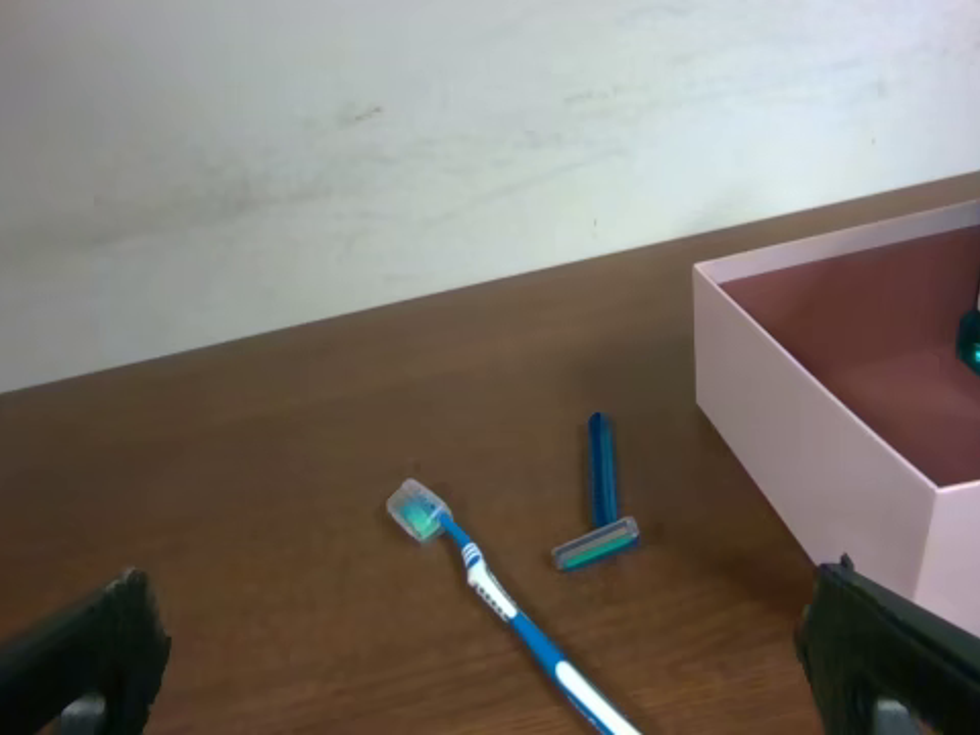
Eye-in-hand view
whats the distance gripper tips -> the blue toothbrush 10.4 inches
